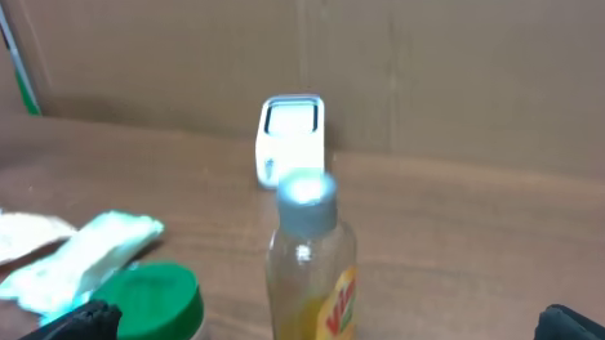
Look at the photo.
What's the depth of the point at [520, 278] in this frame? Answer in a sentence. I'd say 36.8 centimeters.
Which is nearer to us in this shot, the point at [186, 316] or the point at [98, 220]? Answer in a sentence. That would be the point at [186, 316].
Find out if the point at [293, 92] is farther than 50 centimeters from the camera
True or false? true
Measured from the camera, is the point at [167, 295] farther than the point at [245, 304]? True or false? false
